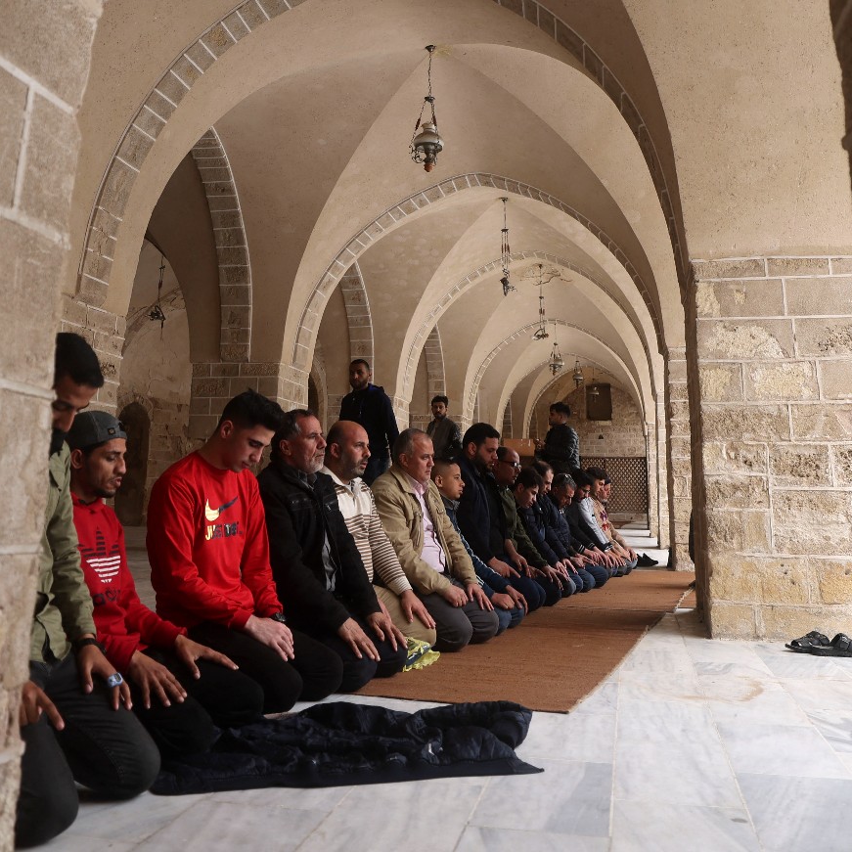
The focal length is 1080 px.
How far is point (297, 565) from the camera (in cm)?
305.8
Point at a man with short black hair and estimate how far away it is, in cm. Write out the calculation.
Pixel: (72, 651)
Endpoints: (66, 332), (72, 821)
Size in pixels = √((72 - 66)² + (821 - 332)²) = 489 px
True size ≈ 93.4 cm
Depth = focal length × true size / size in pixels = 1080 × 93.4 / 489 = 206.3 cm
